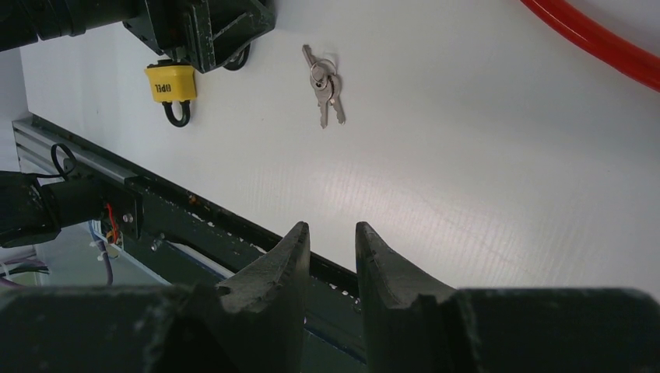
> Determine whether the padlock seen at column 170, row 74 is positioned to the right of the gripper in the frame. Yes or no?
no
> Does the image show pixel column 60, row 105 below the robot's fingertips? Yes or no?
no
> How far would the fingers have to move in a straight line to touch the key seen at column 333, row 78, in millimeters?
154 millimeters
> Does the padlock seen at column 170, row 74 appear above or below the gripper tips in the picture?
above
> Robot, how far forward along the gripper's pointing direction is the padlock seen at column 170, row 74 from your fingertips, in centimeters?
21.3 centimeters
